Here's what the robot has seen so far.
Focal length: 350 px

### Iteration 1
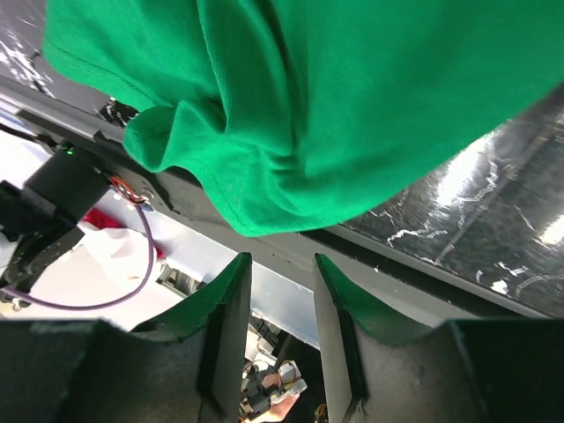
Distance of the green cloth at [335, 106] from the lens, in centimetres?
approx. 11.1 centimetres
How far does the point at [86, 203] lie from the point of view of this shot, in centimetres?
approx. 35.5 centimetres
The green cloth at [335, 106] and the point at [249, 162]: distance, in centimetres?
approx. 8.0 centimetres

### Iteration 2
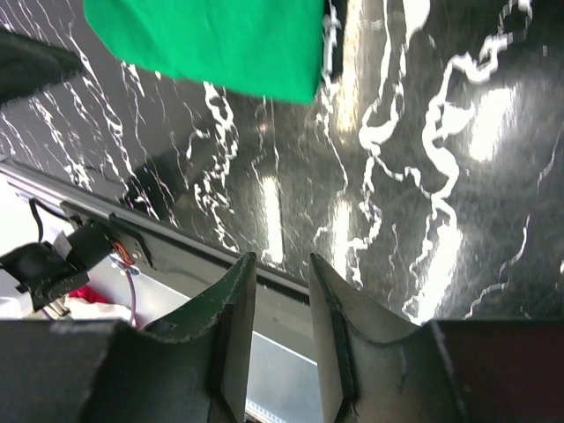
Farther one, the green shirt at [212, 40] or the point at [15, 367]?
the green shirt at [212, 40]
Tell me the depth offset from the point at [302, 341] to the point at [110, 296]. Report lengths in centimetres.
approx. 38.1 centimetres
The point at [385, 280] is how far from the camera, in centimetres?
approx. 30.1 centimetres

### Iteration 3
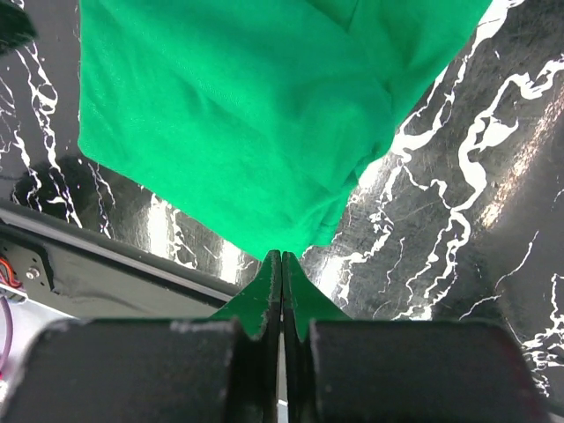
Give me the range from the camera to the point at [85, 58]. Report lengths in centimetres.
approx. 21.9 centimetres
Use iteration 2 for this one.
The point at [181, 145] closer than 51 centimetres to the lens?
yes

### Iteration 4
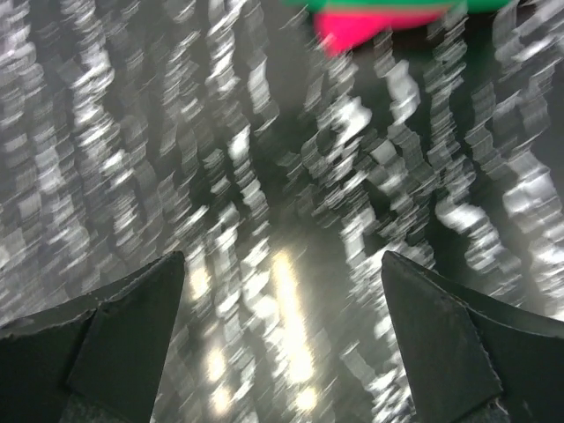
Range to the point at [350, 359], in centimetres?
approx. 34.8 centimetres
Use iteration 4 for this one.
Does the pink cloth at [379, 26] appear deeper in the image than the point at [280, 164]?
no
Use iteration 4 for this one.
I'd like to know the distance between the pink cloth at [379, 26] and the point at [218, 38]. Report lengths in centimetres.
approx. 19.0 centimetres
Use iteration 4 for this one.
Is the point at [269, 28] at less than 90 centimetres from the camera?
yes
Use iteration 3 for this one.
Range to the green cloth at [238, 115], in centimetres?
approx. 16.1 centimetres
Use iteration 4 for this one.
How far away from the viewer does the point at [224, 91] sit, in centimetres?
approx. 39.4 centimetres
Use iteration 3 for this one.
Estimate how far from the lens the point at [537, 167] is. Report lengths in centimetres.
approx. 20.4 centimetres
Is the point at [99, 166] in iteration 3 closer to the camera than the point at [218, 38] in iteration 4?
yes
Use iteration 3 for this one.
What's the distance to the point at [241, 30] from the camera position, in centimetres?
approx. 15.2 centimetres
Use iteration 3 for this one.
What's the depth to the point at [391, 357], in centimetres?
approx. 3.2 centimetres
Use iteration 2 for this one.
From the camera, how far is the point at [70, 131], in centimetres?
approx. 43.2 centimetres
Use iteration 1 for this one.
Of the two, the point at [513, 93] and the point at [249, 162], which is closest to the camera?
the point at [513, 93]
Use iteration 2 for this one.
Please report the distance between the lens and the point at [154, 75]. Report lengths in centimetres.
approx. 29.3 centimetres
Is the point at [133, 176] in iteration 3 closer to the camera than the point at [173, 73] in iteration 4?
yes
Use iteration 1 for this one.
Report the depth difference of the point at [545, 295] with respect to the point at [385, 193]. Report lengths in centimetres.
approx. 2.6 centimetres
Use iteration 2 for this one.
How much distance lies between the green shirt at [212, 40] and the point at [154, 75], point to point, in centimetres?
approx. 11.3 centimetres
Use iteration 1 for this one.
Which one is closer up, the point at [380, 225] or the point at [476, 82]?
the point at [476, 82]
